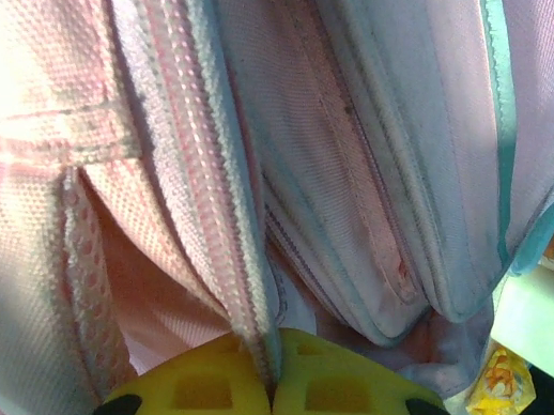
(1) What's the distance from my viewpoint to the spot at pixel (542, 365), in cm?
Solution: Roughly 53.0 cm.
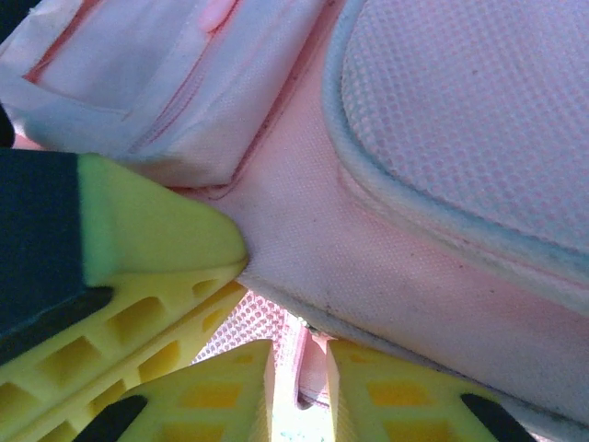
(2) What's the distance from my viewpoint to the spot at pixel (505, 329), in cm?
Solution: Roughly 6.9 cm.
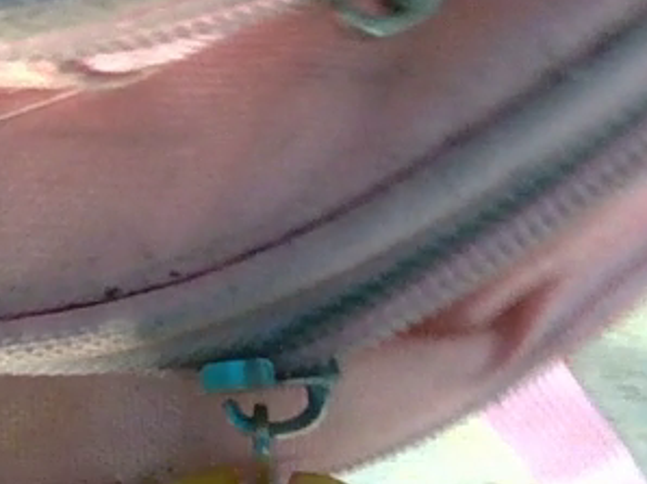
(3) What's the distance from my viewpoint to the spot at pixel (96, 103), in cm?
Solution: Roughly 10.0 cm.
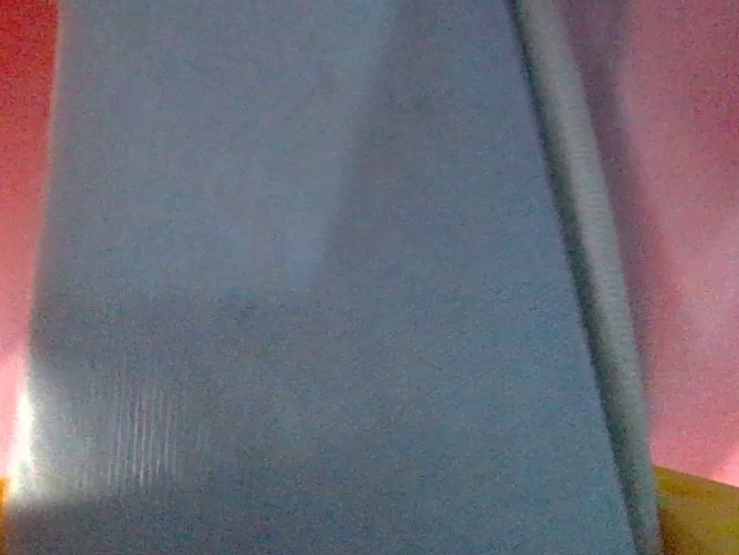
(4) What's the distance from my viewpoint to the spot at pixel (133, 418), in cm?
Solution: Roughly 7.1 cm.
